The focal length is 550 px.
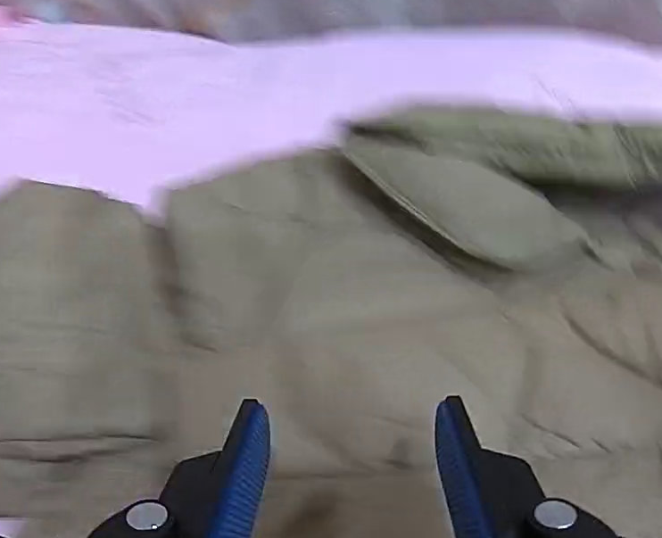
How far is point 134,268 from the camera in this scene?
0.803 ft

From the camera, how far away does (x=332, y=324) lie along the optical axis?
0.220 meters

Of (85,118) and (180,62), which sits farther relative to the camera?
(180,62)

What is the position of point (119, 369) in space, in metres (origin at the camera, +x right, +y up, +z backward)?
(-0.086, -0.041, -0.208)

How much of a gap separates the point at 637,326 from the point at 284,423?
0.517 feet

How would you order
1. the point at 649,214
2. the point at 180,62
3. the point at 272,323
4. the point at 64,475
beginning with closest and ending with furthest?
the point at 64,475 < the point at 272,323 < the point at 649,214 < the point at 180,62

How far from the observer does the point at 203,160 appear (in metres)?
0.346

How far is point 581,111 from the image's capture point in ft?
1.141

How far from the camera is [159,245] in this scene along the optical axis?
0.838 ft

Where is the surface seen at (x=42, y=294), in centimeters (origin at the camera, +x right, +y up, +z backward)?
(-13.5, -1.2, -23.2)

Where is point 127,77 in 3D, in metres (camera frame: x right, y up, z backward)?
(-0.163, 0.152, -0.398)

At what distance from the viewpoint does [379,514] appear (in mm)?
163

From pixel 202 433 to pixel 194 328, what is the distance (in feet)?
0.164

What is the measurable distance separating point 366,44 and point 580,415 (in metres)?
0.362

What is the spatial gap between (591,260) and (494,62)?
0.218 meters

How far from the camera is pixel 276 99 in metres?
0.396

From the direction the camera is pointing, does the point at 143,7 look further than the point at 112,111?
Yes

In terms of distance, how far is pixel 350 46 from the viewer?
1.447 feet

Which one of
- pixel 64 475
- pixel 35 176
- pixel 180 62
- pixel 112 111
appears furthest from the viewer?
pixel 180 62

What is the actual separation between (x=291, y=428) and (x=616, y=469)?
11.6 cm

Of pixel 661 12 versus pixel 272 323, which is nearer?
pixel 272 323

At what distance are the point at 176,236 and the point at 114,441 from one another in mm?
109

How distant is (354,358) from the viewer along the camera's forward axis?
0.682 ft
